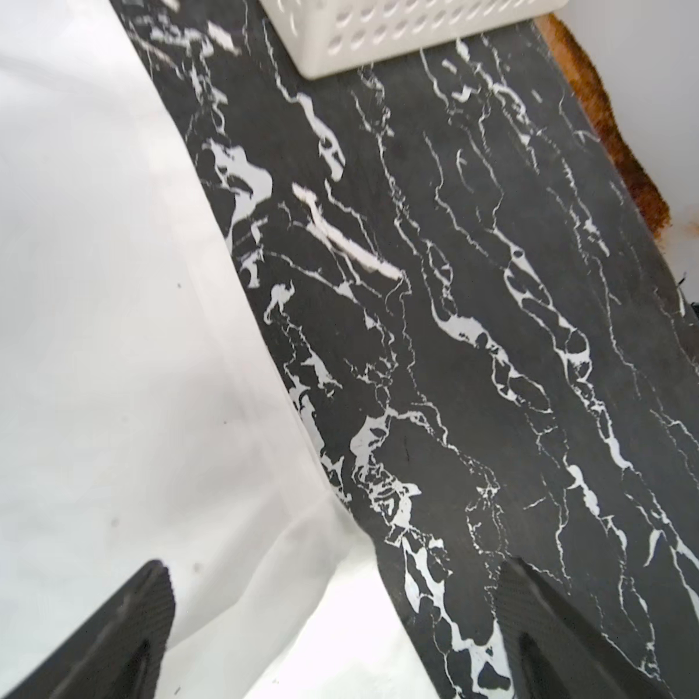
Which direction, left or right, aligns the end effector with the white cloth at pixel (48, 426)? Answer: left
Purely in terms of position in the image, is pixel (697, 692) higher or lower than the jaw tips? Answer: lower
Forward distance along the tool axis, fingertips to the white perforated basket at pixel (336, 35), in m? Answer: 0.19m
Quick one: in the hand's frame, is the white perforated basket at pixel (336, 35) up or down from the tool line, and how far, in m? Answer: up: 0.14m
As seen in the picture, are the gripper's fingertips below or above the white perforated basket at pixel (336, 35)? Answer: below
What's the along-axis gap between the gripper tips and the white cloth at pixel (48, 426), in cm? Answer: 6cm
